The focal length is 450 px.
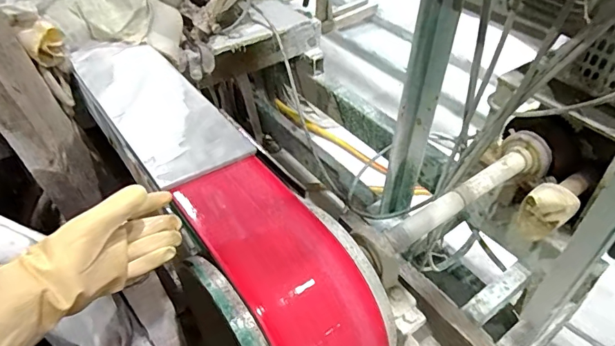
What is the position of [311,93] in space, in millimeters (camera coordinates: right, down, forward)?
(11, -235, 1342)

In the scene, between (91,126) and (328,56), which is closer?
(91,126)

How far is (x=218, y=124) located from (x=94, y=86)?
242 millimetres

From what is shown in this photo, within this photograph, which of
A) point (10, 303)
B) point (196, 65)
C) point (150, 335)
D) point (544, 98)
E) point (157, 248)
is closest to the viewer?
point (10, 303)

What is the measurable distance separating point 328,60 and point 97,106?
1.48 metres

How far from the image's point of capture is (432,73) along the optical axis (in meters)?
0.82

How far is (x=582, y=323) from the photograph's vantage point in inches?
49.96

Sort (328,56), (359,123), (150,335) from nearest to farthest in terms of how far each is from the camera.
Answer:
(150,335), (359,123), (328,56)

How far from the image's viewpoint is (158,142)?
0.67m

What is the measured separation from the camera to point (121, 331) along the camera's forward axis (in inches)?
27.76

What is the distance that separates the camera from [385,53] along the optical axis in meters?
2.47

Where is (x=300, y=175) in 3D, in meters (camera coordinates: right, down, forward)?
(-0.028, 0.009, 1.731)

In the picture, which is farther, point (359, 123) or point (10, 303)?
point (359, 123)

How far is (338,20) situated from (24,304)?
7.479ft

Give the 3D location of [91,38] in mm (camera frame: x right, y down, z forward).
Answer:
(-408, -254, 856)

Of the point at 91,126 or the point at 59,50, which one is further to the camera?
the point at 91,126

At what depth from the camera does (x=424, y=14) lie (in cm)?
75.0

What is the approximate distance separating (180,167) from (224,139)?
81 millimetres

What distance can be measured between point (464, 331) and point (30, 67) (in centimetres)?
86.9

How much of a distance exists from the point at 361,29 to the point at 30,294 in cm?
233.9

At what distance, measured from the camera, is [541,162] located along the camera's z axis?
88.0 centimetres

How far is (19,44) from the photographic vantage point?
74.0cm

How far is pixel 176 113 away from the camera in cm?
72.0
